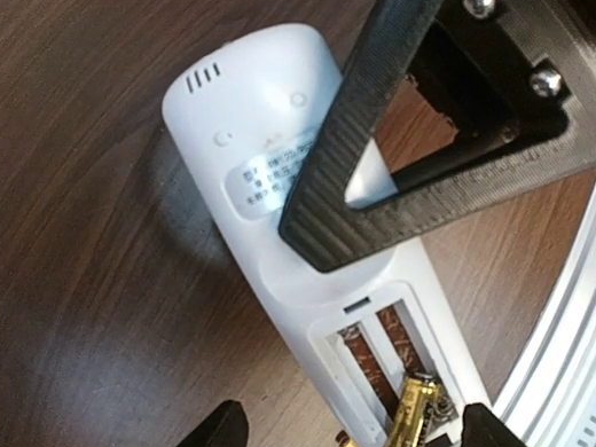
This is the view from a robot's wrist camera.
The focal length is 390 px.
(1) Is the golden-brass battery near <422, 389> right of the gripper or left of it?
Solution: right
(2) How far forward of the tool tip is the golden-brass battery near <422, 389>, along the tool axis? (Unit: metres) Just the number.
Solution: 0.007
